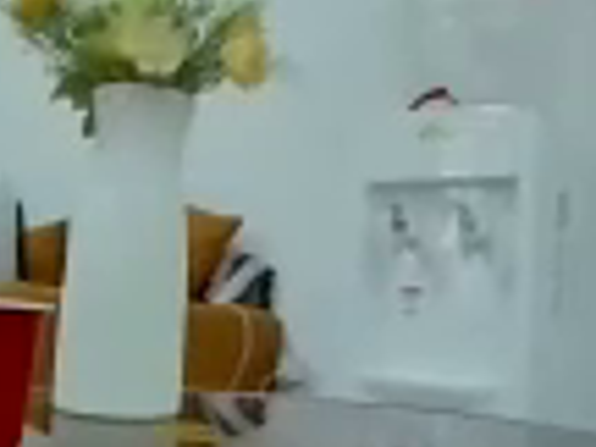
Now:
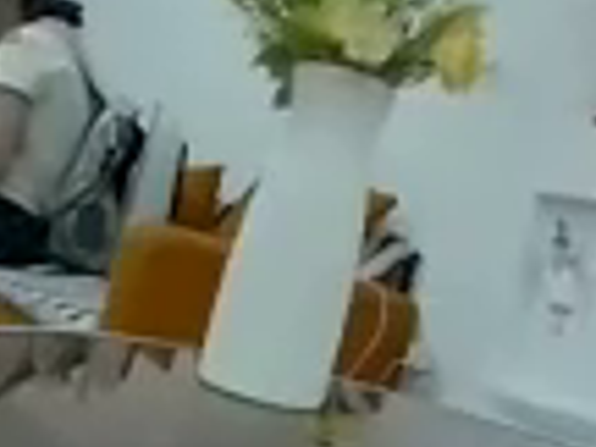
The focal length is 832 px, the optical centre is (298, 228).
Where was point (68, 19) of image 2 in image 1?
out of view
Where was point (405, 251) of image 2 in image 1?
[258, 268]
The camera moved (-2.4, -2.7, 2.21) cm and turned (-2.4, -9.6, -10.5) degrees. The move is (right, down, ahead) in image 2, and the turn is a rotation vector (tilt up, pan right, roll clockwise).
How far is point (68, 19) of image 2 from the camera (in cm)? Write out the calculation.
Match in image 1: out of view, so can't triangulate
Estimated depth ≈ 186.6 cm
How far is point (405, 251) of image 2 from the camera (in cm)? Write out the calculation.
Match in image 1: (258, 268)
Lens distortion: small
Corrected for the turn = (258, 268) rotated by (2.4, 9.6, 10.5) degrees = (394, 238)
Parallax in y = 238 - 251 = -13 px
Pixels from centre = 238 - 228 = 10 px
Depth = (focal length * move down - pixels from centre * move ahead) / parallax = (832 * (-2.7) - 10 * 2.21) / (-13) = (-2246.4 - 22.1) / (-13) = -2268.5 / (-13) = 174.5 cm
